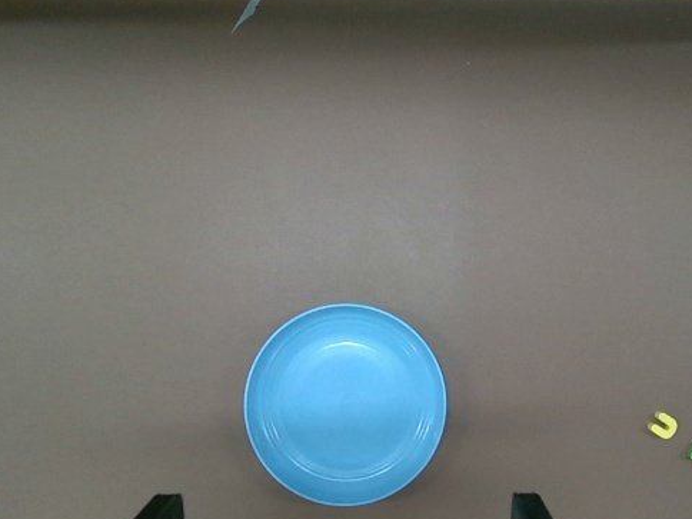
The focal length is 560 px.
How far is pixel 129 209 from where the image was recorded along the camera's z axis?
58.3 cm

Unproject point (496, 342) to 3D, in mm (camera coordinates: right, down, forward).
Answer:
(156, 86, 558)

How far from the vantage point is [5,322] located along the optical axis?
0.577m

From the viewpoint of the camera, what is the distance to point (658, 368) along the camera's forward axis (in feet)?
1.805

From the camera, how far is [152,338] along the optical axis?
57.0 centimetres

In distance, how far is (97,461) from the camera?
1.840ft

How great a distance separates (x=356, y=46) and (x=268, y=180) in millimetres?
169

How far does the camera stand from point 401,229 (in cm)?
57.2

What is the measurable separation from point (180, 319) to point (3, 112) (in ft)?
0.914

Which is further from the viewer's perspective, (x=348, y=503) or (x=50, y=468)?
(x=50, y=468)

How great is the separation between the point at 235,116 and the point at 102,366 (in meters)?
0.288

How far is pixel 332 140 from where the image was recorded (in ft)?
1.912

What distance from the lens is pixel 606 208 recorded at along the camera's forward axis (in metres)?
0.567

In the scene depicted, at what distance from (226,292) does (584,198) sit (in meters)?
0.383

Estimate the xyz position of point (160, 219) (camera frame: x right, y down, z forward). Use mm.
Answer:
(-187, -40, 581)

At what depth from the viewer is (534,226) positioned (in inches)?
22.35

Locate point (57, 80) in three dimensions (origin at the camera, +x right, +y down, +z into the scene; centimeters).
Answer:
(-29.3, -18.2, 59.8)

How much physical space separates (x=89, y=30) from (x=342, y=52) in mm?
261

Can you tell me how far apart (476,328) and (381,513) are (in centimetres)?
21.3

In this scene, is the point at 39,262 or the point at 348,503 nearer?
the point at 348,503
